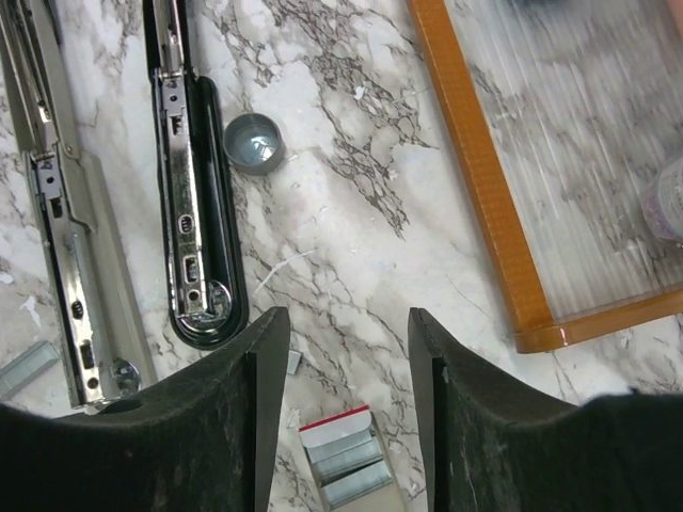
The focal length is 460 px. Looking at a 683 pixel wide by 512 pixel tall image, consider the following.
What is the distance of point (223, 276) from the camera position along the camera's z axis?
0.812 ft

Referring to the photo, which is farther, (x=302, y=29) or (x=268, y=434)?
(x=302, y=29)

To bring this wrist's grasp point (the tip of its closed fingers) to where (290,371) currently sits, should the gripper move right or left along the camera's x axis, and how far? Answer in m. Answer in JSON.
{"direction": "left", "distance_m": 0.030}

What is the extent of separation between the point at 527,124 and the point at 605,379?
0.154 metres

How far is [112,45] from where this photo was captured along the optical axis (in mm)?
290

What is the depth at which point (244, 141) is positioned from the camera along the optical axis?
0.899 feet

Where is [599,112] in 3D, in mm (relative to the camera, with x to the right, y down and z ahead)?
(158, -88, 274)

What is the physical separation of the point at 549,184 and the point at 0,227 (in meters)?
0.318

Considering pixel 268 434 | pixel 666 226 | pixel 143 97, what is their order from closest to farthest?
1. pixel 268 434
2. pixel 666 226
3. pixel 143 97

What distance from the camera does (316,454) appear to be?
0.782ft

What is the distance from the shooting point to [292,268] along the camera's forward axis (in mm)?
263

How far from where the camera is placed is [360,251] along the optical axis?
264 millimetres

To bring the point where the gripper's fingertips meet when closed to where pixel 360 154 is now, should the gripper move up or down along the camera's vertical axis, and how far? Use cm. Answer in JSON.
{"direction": "up", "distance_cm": 8.0}

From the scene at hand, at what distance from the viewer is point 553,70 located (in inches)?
10.97

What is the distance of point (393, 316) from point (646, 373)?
0.145 meters

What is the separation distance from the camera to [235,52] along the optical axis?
0.287 m

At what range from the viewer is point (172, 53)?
260mm

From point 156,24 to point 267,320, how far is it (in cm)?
21.8

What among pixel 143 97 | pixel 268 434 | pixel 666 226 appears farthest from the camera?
pixel 143 97

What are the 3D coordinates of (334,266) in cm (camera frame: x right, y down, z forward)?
(-0.4, 0.6, 26.3)

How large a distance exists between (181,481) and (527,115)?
27.5cm

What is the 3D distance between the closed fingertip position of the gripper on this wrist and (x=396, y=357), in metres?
0.114

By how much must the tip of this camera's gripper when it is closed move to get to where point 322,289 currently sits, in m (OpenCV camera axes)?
(-0.013, -0.001, 0.112)

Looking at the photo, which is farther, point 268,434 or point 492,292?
point 492,292

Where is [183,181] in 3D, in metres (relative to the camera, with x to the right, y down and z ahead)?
(-0.082, -0.038, 0.244)

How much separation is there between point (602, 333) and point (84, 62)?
329mm

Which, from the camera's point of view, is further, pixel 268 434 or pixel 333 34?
pixel 333 34
